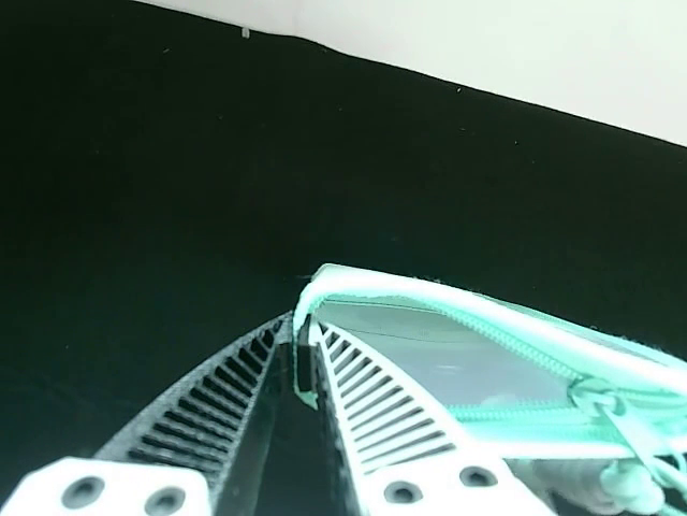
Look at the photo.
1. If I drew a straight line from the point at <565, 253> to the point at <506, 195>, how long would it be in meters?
0.055
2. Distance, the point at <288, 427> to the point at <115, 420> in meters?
0.095
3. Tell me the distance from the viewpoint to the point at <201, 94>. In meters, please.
0.325
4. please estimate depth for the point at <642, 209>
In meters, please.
0.344
